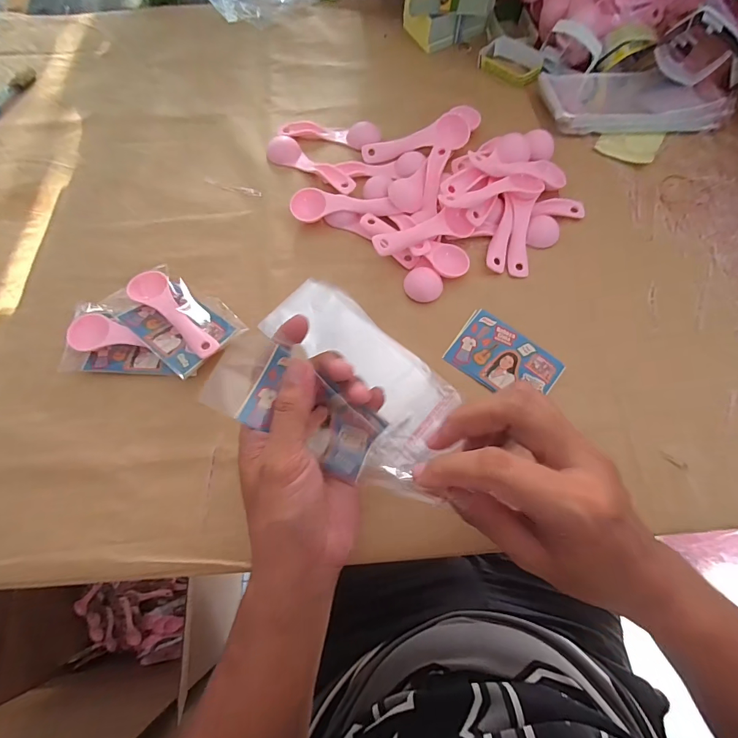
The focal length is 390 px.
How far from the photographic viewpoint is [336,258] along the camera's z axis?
38.6 centimetres

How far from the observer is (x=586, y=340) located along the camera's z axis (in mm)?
357

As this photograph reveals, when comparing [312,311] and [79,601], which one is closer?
[312,311]

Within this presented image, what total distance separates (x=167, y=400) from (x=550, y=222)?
39.9 cm

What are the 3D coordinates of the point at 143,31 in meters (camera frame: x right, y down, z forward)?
(-0.290, -0.433, 0.503)

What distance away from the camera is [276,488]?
0.22 metres

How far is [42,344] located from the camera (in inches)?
14.01

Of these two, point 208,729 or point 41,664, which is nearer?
point 208,729

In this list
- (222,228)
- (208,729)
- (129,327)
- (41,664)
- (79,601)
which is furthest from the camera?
(79,601)

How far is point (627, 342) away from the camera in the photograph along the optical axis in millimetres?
349

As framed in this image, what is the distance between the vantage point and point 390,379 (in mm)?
339

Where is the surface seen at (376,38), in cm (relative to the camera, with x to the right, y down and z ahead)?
(0.9, -42.6, 50.6)

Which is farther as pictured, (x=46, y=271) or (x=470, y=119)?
(x=470, y=119)

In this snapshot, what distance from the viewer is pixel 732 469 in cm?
31.4

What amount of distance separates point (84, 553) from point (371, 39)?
0.64 metres

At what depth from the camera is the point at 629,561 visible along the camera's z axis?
19.4 centimetres

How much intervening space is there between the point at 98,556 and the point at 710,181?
66.7 cm

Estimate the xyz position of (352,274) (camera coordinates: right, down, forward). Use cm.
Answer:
(-1.6, -9.1, 37.8)

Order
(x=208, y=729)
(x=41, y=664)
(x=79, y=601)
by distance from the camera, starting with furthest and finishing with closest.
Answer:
1. (x=79, y=601)
2. (x=41, y=664)
3. (x=208, y=729)

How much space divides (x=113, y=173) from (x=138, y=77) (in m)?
0.14

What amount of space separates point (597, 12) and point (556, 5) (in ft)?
0.17

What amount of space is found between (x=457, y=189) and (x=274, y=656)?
403 millimetres

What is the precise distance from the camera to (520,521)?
21.1cm
